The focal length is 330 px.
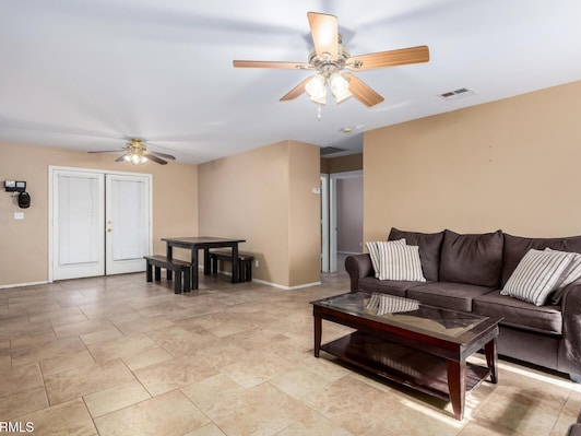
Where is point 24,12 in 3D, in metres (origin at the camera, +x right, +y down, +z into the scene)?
(-1.59, -1.23, 2.08)

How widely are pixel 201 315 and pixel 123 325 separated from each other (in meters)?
0.80

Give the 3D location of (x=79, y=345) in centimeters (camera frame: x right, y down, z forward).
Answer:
(-189, 115, 311)

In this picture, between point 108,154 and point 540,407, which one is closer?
point 540,407

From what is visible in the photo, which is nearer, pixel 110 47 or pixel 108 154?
pixel 110 47

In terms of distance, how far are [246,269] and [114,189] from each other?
314cm

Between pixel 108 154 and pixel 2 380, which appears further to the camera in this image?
pixel 108 154

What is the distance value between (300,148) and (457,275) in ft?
10.3

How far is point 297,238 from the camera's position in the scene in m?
5.41

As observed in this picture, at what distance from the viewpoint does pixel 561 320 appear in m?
2.23

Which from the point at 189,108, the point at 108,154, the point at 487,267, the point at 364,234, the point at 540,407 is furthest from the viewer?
the point at 108,154

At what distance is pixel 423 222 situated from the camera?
4.05 metres

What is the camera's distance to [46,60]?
2.70m

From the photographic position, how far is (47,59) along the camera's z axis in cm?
268

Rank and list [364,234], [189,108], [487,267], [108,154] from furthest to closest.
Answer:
1. [108,154]
2. [364,234]
3. [189,108]
4. [487,267]

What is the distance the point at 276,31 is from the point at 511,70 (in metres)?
2.02

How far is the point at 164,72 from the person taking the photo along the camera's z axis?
2.89 metres

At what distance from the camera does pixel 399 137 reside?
14.0ft

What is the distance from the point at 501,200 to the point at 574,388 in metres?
1.82

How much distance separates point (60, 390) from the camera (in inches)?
91.1

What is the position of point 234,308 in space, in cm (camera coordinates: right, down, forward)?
(-70, 114, 424)

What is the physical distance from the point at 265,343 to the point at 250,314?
963mm

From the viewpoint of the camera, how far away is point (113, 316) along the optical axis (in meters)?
3.99
